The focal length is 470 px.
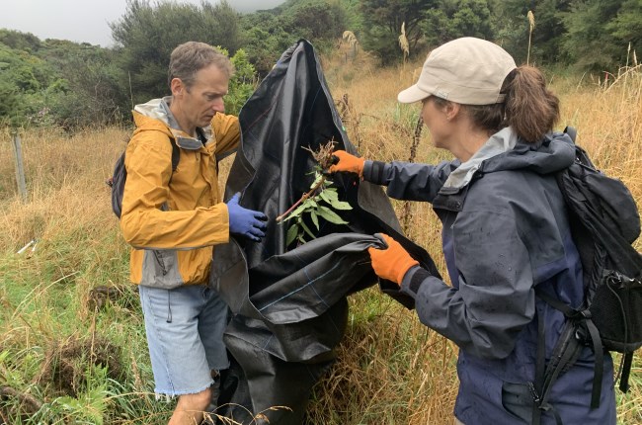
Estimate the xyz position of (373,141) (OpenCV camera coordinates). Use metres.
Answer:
(0.58, -0.78, 5.15)

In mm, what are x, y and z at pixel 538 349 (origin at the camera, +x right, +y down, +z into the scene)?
(610, 383, 1308)

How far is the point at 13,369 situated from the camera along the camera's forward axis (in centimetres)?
273

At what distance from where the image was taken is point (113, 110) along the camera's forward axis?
42.0ft

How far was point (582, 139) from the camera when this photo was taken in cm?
421

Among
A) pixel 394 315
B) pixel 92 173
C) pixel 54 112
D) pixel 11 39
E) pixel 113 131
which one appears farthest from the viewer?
pixel 11 39

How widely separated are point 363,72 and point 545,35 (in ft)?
19.3

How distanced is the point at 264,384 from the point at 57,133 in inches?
410

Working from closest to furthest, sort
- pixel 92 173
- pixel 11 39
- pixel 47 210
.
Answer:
pixel 47 210 → pixel 92 173 → pixel 11 39

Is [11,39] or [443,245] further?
[11,39]

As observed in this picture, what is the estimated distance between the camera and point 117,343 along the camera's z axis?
295cm

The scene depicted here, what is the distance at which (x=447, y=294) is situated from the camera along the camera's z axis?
133 centimetres

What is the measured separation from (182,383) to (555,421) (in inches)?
56.8

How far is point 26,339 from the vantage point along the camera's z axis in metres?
2.83

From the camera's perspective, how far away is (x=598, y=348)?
126cm

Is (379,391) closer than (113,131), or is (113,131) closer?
(379,391)

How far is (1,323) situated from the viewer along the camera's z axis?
10.2ft

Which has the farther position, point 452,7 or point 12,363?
point 452,7

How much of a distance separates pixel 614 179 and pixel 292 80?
141 cm

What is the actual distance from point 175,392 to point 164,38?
13.0 m

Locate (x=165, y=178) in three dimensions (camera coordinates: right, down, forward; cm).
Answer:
(-62, -14, 187)

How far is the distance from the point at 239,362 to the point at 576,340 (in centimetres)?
120

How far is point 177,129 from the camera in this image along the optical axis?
6.61ft
